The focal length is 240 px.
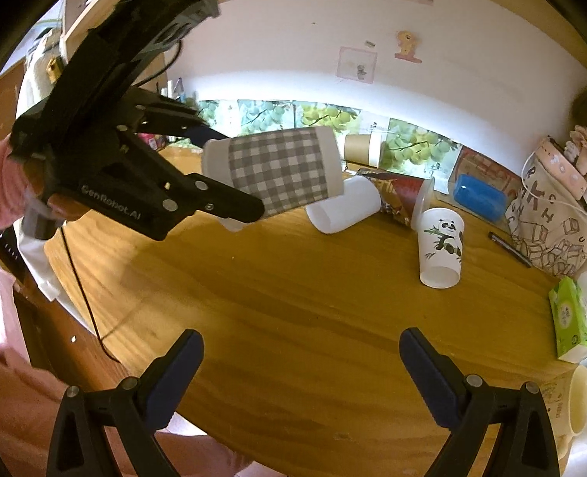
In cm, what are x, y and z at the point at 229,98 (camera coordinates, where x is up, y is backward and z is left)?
(35.6, -51.4, 16.3)

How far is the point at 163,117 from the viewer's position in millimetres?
135

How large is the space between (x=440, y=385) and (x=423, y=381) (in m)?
0.01

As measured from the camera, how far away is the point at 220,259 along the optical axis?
0.29 metres

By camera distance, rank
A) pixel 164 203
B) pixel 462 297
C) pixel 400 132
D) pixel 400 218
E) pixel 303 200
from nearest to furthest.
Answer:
pixel 164 203
pixel 303 200
pixel 462 297
pixel 400 218
pixel 400 132

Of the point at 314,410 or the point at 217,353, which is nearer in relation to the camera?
the point at 314,410

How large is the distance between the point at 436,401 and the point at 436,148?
1.532ft

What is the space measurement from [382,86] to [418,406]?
0.49 meters

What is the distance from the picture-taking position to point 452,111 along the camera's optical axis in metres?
0.32

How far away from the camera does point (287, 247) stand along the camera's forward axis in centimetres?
30.6

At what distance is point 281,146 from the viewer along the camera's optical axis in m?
0.14

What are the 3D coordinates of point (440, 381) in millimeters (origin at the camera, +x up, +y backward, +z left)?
(-48, -60, -51)

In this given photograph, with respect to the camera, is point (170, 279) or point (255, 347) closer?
point (255, 347)

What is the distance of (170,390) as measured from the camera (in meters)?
0.07

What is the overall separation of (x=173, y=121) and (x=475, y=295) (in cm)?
38.2

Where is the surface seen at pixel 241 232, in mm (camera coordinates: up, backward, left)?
(8, -326, 72)

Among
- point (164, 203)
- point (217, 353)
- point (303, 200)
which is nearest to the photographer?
point (164, 203)

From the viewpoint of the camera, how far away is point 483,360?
186mm

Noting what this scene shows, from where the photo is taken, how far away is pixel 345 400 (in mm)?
179

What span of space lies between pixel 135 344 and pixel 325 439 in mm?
229

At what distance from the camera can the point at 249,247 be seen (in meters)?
0.31

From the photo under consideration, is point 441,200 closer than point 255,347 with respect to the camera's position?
No

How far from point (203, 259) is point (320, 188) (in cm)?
20.8
